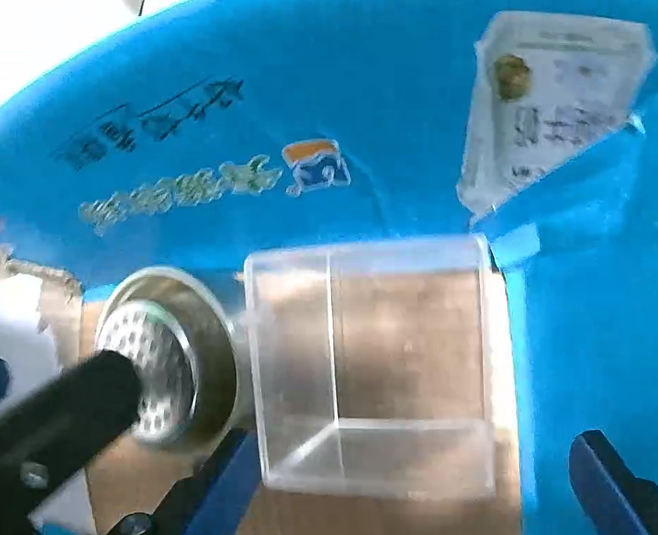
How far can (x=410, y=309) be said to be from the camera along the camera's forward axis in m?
0.17

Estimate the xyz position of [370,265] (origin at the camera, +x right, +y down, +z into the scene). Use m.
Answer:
(0.016, -0.001, 0.174)

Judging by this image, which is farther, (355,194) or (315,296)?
(315,296)

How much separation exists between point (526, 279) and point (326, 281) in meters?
0.08

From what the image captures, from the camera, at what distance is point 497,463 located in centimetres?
15.0

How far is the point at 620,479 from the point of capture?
0.07 meters

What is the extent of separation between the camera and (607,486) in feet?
0.23

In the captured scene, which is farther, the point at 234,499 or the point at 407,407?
the point at 407,407

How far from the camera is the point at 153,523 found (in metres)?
0.07

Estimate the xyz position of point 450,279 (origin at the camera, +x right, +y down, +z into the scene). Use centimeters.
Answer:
(4.7, 0.4, 16.5)

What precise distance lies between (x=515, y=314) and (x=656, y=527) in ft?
0.36

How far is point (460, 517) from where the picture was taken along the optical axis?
15.2cm

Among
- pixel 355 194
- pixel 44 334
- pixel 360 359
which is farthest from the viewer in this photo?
pixel 44 334

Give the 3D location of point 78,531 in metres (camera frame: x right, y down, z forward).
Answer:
(-0.166, 0.152, 0.198)

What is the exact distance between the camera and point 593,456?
0.08 m

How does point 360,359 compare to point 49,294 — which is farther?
point 49,294

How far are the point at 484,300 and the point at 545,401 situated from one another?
47 mm

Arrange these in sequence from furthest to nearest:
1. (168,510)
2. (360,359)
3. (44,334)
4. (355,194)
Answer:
(44,334), (360,359), (355,194), (168,510)

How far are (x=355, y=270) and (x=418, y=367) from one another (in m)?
0.05

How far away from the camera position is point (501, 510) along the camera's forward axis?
14.6cm

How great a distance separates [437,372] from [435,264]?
43 millimetres

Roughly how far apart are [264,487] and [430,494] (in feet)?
0.26

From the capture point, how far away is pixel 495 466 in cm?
15.0
